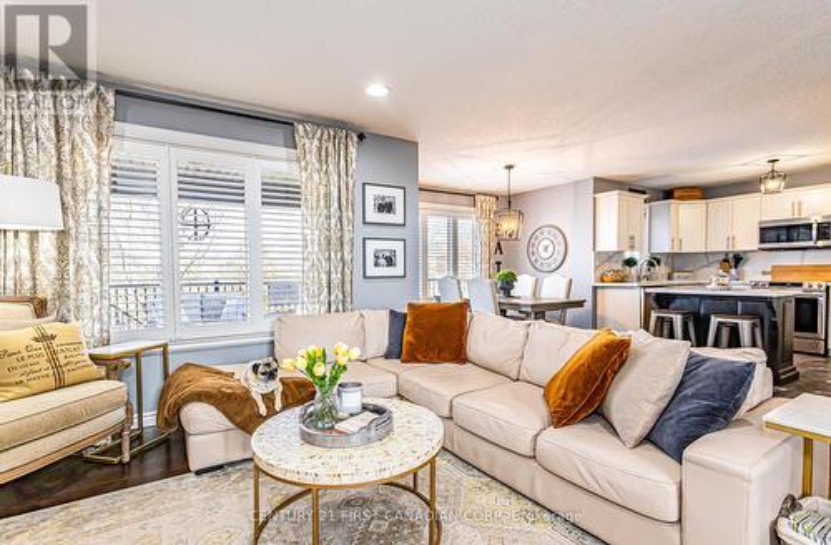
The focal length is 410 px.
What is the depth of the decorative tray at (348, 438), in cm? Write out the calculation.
Edge pixels: (299, 425), (393, 425)
Real size ≈ 39.8 cm
Apparent size = 393 - 299 = 94 px
Depth = focal length * real size / apparent size = 410 * 39.8 / 94 = 173.6 cm
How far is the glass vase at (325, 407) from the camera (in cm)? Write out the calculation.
Edge pixels: (325, 387), (326, 429)
Real size ≈ 19.3 cm
Apparent size = sqrt((326 - 325)^2 + (429 - 387)^2) = 42 px
Depth = focal length * real size / apparent size = 410 * 19.3 / 42 = 188.4 cm
